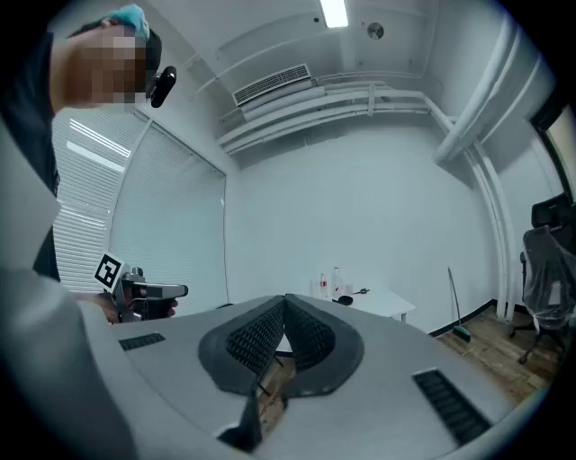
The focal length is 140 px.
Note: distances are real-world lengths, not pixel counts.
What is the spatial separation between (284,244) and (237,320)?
152.5 centimetres

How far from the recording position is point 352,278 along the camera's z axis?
1277 millimetres

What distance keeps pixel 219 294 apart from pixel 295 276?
0.868m

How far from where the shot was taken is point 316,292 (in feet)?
4.213

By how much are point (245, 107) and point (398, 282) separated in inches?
105.18

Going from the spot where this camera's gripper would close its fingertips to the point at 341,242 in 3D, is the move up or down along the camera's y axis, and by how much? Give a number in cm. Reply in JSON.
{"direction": "down", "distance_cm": 10.3}

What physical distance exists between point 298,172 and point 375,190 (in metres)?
1.001

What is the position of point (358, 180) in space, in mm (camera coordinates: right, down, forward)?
(867, -572, 1467)

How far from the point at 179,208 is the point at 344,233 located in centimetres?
168.2

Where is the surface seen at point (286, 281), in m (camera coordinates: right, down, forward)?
(0.003, 0.617, 1.482)

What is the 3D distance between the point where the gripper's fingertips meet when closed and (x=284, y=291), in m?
1.515

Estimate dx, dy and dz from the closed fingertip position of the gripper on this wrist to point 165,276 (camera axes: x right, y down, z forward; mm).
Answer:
(-966, 339, 732)

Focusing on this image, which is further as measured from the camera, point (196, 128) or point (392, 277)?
point (196, 128)

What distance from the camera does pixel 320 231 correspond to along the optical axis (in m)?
1.489

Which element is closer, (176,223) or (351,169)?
(176,223)

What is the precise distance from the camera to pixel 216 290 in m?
1.281

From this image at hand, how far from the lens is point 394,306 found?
0.713 metres

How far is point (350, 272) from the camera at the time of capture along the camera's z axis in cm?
129.5

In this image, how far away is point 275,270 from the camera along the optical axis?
1.547 m

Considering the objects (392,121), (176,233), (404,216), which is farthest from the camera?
(392,121)

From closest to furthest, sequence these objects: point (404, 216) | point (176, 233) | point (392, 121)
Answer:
point (176, 233) → point (404, 216) → point (392, 121)

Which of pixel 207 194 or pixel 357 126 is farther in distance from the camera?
pixel 357 126

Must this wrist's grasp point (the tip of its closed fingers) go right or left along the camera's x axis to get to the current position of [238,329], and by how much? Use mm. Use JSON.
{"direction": "left", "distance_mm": 17}

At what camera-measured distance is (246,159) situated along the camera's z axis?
83.93 inches

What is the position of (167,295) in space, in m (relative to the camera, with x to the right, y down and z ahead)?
(-0.216, 0.124, 0.185)

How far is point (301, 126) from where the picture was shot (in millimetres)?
1550

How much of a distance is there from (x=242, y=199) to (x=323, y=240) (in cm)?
129.2
